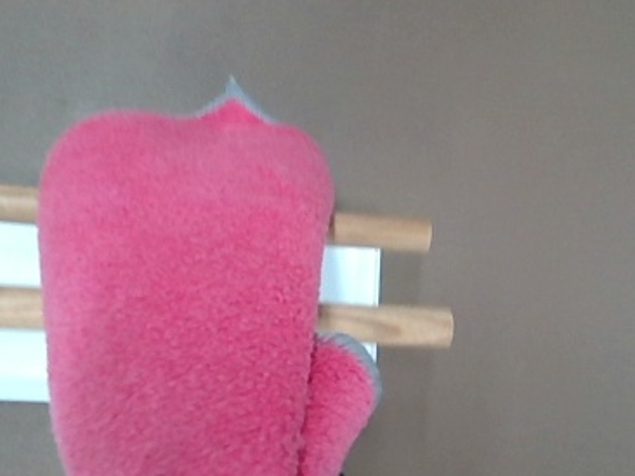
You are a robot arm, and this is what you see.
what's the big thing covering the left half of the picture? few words a fuzzy pink cloth
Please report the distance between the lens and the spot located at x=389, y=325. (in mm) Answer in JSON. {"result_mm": 229}
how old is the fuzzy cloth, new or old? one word Unknown
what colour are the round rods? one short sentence The rods are a light wood brown.
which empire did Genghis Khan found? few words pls the Mongol Empire
